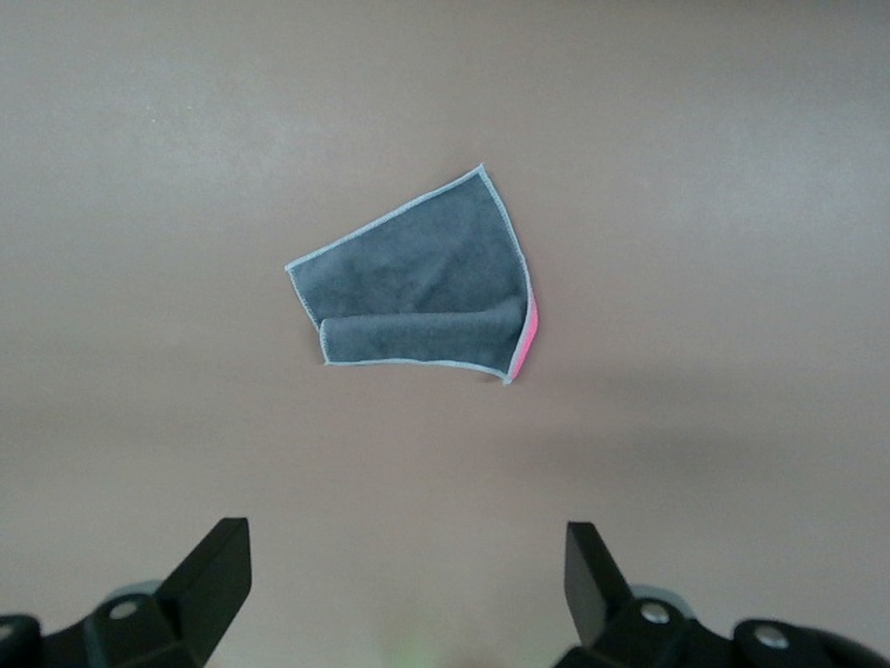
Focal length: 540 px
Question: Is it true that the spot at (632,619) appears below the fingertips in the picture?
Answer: Yes.

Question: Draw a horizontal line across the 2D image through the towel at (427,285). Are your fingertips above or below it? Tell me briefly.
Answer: In the 2D image, the fingertips are below the towel at (427,285).

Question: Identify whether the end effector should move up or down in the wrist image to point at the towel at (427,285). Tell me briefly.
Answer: Head up to aim at the towel at (427,285).

